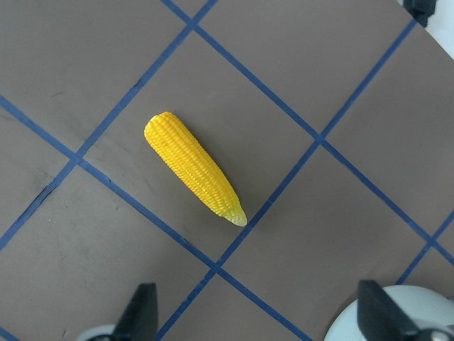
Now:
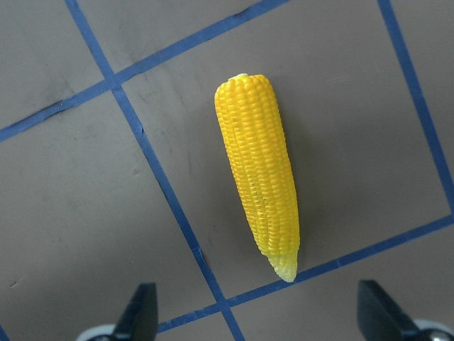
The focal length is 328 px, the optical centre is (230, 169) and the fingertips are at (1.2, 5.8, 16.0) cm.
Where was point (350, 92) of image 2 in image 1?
[222, 99]
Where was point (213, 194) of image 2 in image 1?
[172, 197]
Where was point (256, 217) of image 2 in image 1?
[204, 193]
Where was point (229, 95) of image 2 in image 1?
[152, 130]
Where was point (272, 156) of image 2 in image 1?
[194, 152]
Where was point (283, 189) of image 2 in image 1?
[210, 168]
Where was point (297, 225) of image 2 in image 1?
[230, 187]
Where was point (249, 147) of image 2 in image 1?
[178, 154]
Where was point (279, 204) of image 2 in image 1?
[212, 178]
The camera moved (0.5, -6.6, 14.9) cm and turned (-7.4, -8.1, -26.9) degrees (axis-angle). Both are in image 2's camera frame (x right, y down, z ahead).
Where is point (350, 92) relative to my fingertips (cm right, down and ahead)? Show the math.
In image 1: (222, 99)
Lens distortion: small
Corrected for the turn = (222, 99) rotated by (7.4, 8.1, 26.9) degrees = (312, 69)
Disparity in x = 312 − 350 = -38 px
Pixels from centre = 312 − 230 = 82 px
Depth = (focal length × move right − pixels from centre × move ahead) ÷ disparity = (328 × 0.5 − 82 × 14.9) ÷ (-38) = (164 − 1221.8) ÷ (-38) = -1057.8 ÷ (-38) = 27.8 cm
Right of the camera = (x − centre x) × depth ÷ focal length = (350 − 230) × 27.8 ÷ 328 = 10.2 cm
Down from the camera = (y − centre y) × depth ÷ focal length = (92 − 169) × 27.8 ÷ 328 = -6.5 cm
Offset = (right, down, depth) − fingertips = (10.2, -6.5, 27.8) − (1.2, 5.8, 16.0) = (9.0, -12.3, 11.8) cm
If I closed now, would that point be between the fingertips? no
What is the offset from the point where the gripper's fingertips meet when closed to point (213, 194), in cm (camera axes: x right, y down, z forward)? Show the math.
In image 1: (172, 197)
Lens distortion: small
Corrected for the turn = (172, 197) rotated by (7.4, 8.1, 26.9) degrees = (221, 138)
Disparity in y = 138 − 194 = -56 px
Pixels from centre = 138 − 169 = -31 px
Depth = (focal length × move down − pixels from centre × move ahead) ÷ disparity = (328 × (-6.6) − (-31) × 14.9) ÷ (-56) = (-2164.8 − (-461.9)) ÷ (-56) = -1702.9 ÷ (-56) = 30.4 cm
Right of the camera = (x − centre x) × depth ÷ focal length = (213 − 230) × 30.4 ÷ 328 = -1.6 cm
Down from the camera = (y − centre y) × depth ÷ focal length = (194 − 169) × 30.4 ÷ 328 = 2.3 cm
Offset = (right, down, depth) − fingertips = (-1.6, 2.3, 30.4) − (1.2, 5.8, 16.0) = (-2.8, -3.5, 14.4) cm
If I closed now, would that point be between the fingertips? no
